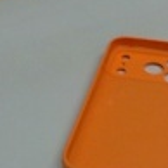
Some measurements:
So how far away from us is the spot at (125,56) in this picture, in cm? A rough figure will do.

33

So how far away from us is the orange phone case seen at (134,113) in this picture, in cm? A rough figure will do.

27

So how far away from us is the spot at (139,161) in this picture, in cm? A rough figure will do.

23

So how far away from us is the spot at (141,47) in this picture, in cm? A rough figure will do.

33

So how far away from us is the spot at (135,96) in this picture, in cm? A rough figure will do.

28

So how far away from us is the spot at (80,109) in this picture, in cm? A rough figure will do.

26

